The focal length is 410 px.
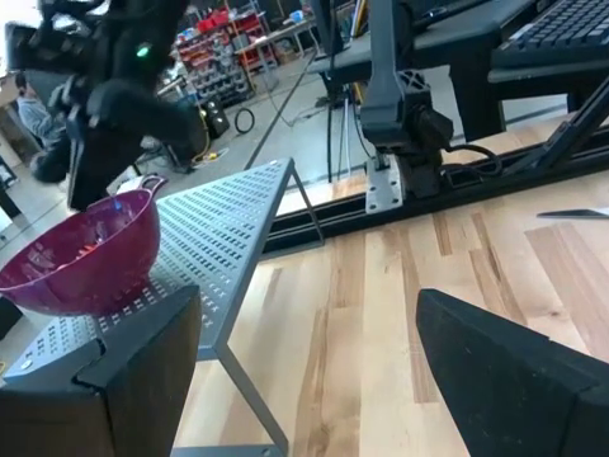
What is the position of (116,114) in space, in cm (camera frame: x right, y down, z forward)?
(-11.8, -7.1, 24.8)

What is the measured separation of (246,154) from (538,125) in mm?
3423

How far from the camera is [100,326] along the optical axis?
0.338m

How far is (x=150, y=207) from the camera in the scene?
34.4 cm

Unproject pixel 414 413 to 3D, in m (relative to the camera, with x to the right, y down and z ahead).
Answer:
(0.085, 0.145, 0.327)

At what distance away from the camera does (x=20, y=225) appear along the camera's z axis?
4.663 metres

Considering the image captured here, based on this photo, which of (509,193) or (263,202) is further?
(509,193)

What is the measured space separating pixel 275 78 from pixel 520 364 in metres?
5.357

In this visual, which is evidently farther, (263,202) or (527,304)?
(263,202)

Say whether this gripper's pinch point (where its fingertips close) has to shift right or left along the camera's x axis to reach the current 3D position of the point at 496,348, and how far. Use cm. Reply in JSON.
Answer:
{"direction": "right", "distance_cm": 3.3}

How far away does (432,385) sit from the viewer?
13.48 inches

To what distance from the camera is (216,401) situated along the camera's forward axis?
1.340ft

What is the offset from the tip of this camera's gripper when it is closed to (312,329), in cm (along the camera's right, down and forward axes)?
(0.7, 9.0, 33.9)

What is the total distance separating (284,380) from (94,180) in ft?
0.832

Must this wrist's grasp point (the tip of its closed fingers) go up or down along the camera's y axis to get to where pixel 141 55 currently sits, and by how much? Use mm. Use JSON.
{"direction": "up", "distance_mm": 152}

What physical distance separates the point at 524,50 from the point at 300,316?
544 millimetres

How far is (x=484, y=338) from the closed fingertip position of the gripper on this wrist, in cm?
4.4

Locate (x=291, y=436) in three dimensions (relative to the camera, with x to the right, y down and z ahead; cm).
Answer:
(-1.2, 17.7, 34.7)

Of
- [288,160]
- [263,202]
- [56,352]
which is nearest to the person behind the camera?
[56,352]

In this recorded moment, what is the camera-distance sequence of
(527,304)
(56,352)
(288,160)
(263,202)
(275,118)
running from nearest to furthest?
(56,352)
(527,304)
(263,202)
(288,160)
(275,118)

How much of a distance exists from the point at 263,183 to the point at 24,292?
27.2 centimetres

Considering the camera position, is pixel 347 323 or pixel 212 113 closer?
pixel 347 323

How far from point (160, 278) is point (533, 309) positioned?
0.335 metres

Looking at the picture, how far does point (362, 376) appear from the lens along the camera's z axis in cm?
37.5

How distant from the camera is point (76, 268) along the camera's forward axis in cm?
29.0

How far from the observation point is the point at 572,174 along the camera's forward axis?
1.648 ft

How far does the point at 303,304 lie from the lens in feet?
1.608
